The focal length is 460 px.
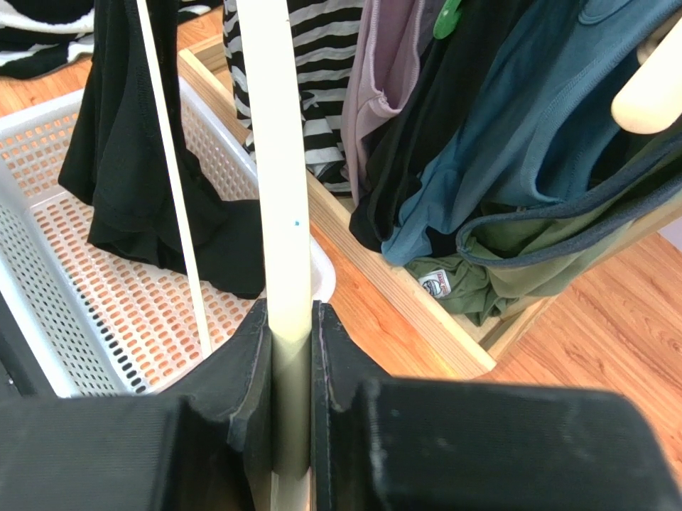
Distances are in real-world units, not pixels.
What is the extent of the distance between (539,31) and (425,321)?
1.010 ft

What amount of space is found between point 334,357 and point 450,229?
466mm

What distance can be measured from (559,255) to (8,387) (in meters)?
0.51

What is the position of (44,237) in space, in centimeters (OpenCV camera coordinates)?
(-34.1, -2.1, 49.0)

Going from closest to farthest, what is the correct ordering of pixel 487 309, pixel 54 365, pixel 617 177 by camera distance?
1. pixel 617 177
2. pixel 54 365
3. pixel 487 309

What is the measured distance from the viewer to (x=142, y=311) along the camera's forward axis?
483 mm

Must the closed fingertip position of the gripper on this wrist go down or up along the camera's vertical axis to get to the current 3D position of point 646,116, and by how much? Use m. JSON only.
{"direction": "up", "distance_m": 0.079}

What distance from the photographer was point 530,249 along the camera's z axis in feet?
1.29

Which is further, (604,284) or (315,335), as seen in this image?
(604,284)

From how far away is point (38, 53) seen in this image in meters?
0.60

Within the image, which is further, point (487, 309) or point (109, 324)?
point (487, 309)

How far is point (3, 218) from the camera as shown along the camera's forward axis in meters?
0.44

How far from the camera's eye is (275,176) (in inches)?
4.12

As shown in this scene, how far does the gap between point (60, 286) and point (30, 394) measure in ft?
0.37

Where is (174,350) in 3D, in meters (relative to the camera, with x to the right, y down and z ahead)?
(-0.179, 0.102, 0.475)

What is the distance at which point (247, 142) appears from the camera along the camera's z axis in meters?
0.56

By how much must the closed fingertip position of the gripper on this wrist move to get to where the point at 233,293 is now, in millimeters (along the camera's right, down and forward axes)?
(-105, 26, 359)

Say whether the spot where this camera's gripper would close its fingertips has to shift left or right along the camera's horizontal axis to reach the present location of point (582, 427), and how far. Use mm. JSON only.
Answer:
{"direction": "right", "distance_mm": 34}

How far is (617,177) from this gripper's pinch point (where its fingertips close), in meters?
0.23

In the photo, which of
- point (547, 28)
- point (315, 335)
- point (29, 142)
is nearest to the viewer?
point (315, 335)

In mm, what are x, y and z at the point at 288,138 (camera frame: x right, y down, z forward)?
(-12, -27, 104)

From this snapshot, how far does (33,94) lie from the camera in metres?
0.58

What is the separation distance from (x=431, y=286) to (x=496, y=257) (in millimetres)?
152

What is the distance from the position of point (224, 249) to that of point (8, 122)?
0.859 feet

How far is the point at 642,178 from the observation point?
0.935 feet

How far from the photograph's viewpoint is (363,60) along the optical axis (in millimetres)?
372
